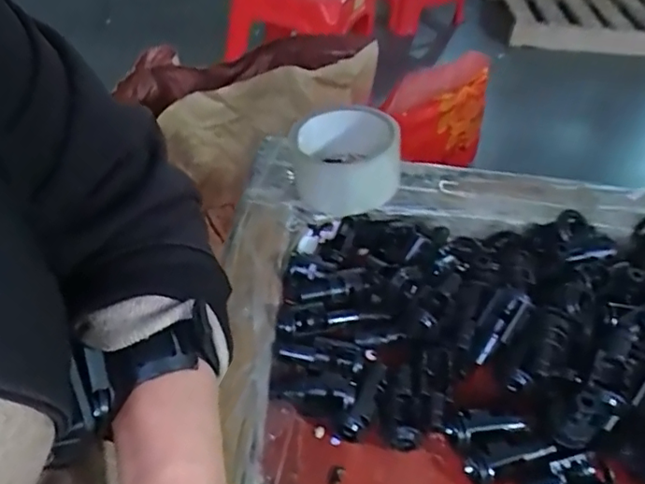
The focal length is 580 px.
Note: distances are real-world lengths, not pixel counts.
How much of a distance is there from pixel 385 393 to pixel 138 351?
0.161m

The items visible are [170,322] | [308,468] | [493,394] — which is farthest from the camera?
[493,394]

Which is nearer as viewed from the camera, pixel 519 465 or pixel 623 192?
pixel 519 465

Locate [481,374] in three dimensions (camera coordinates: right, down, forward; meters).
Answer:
(0.105, 0.087, 0.381)

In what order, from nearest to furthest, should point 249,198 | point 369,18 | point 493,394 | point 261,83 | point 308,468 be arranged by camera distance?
1. point 308,468
2. point 493,394
3. point 249,198
4. point 261,83
5. point 369,18

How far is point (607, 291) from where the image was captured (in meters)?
0.411

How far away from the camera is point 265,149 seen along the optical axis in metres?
0.519

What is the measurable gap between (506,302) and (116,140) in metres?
0.260

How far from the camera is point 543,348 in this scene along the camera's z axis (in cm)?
35.6

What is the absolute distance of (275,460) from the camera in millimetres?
342

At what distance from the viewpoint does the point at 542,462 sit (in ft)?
1.116

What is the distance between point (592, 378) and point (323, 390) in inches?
6.33

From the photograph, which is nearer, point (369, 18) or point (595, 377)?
point (595, 377)

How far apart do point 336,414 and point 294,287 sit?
112 mm

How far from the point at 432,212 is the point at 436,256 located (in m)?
0.074

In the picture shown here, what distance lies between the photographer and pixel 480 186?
0.501m

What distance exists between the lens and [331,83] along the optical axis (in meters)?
0.785

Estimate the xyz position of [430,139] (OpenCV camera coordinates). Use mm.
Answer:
(161, -152, 864)

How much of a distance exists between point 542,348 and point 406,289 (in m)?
0.092

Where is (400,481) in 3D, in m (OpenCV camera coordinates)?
(0.046, 0.141, 0.340)

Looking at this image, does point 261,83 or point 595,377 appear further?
point 261,83

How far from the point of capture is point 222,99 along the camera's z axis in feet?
2.359

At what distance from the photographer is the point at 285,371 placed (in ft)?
1.259
